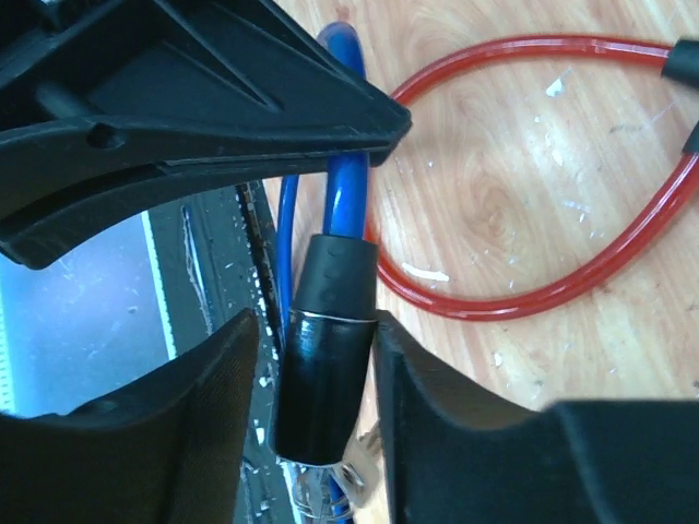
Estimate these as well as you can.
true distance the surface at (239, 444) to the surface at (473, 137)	0.251 m.
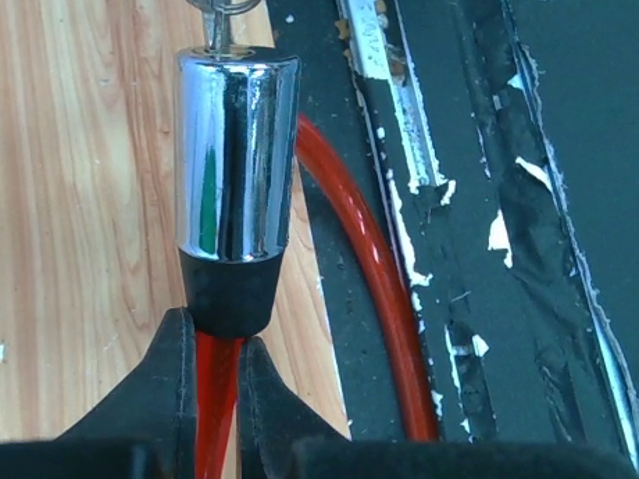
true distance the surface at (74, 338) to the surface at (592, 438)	0.199 m.
